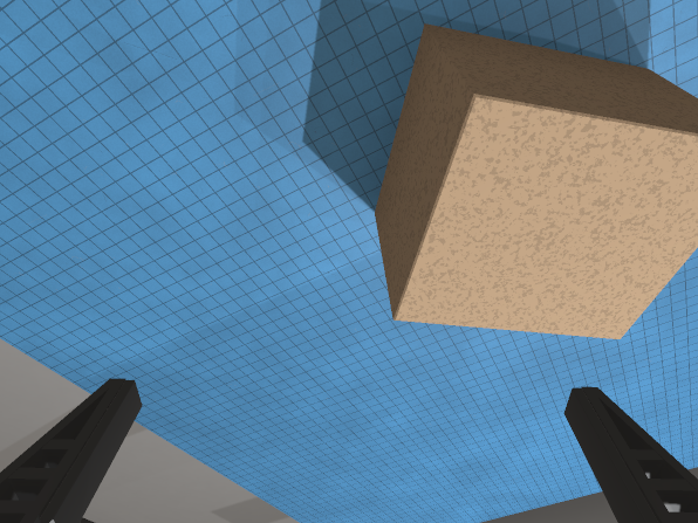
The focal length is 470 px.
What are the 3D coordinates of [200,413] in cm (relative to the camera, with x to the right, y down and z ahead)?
(-13.4, 13.8, 42.4)

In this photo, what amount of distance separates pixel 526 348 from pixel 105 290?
0.328m

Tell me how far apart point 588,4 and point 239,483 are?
0.528 metres

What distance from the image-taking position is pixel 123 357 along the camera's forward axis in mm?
368

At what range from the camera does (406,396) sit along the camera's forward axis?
1.394 ft

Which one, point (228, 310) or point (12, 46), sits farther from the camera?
point (228, 310)

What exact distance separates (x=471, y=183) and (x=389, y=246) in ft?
0.254

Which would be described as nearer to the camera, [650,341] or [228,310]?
[228,310]

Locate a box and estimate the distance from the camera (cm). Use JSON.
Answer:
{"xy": [543, 187], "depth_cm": 17.7}

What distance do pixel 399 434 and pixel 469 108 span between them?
38.6 centimetres

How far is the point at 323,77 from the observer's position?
0.777 ft

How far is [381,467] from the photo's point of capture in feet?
1.677

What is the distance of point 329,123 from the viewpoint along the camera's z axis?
0.829 ft

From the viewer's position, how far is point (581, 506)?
1.931 feet

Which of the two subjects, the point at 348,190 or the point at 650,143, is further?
the point at 348,190

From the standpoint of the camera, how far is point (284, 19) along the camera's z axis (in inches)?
8.61

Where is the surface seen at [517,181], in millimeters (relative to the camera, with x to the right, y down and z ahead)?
(63, -30, 175)

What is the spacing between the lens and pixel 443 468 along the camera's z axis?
1.712ft
